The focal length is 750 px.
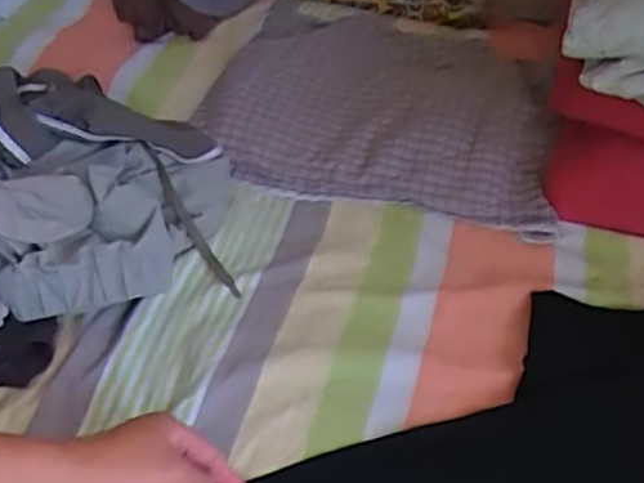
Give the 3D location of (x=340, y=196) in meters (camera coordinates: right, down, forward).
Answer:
(0.023, -0.051, 0.850)

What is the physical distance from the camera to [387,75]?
3.185 feet

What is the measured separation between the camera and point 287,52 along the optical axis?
3.311 ft

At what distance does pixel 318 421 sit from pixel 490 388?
156 millimetres

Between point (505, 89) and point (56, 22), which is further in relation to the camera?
point (56, 22)

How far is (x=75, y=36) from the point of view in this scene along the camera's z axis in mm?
1094

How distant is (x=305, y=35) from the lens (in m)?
1.02

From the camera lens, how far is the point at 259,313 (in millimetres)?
741

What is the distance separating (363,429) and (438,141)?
0.37 metres

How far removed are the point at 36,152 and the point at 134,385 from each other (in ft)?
0.91

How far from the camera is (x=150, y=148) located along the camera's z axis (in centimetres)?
82.1

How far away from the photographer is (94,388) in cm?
69.5

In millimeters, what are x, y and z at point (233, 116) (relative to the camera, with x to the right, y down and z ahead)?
(-105, -152, 925)

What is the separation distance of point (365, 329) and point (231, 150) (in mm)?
274

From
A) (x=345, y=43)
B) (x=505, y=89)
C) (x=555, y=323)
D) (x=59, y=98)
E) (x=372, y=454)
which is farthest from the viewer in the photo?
(x=345, y=43)

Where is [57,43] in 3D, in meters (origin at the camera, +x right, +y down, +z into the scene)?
(-0.375, -0.283, 1.107)

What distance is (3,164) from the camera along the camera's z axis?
77.0 cm

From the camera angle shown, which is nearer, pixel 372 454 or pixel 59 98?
pixel 372 454

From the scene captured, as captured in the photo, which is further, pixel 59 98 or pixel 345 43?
pixel 345 43

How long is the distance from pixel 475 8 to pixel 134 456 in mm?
859

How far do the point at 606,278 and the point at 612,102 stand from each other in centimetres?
17.9

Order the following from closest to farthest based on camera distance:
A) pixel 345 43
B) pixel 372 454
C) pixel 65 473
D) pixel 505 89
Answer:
pixel 65 473 → pixel 372 454 → pixel 505 89 → pixel 345 43

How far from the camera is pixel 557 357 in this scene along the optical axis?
0.67 m
